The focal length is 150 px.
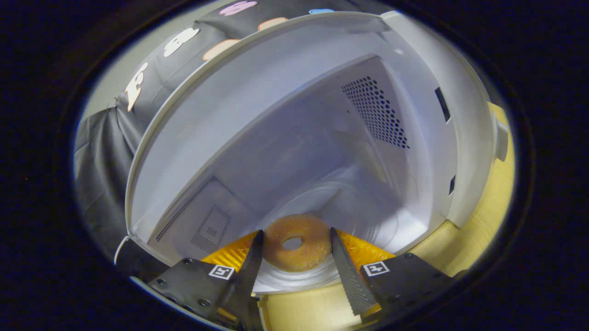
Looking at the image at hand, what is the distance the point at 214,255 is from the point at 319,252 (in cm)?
8.3

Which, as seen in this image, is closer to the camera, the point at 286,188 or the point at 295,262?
the point at 295,262

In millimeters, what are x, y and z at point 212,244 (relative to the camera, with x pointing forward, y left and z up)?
(204, 152, -158)

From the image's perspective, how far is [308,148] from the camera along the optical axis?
277 millimetres

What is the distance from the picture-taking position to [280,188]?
31.4 centimetres

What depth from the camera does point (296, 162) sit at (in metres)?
0.291

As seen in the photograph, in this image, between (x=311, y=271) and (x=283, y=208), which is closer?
(x=311, y=271)

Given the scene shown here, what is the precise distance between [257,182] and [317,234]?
0.678 ft

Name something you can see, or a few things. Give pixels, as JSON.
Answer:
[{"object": "doughnut", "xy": [297, 241]}, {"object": "glass turntable", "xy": [299, 277]}]

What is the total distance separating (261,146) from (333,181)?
15.6 centimetres

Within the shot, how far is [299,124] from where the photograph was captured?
25.0cm

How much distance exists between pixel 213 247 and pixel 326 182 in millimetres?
263

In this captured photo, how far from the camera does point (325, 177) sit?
0.297m

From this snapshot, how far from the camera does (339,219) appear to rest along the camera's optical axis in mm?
209

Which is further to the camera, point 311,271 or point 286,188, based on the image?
point 286,188

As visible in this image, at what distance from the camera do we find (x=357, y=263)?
0.069 metres

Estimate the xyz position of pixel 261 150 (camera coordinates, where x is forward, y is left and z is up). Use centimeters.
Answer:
(26.4, 6.2, 3.8)

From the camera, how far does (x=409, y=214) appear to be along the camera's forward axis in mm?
130
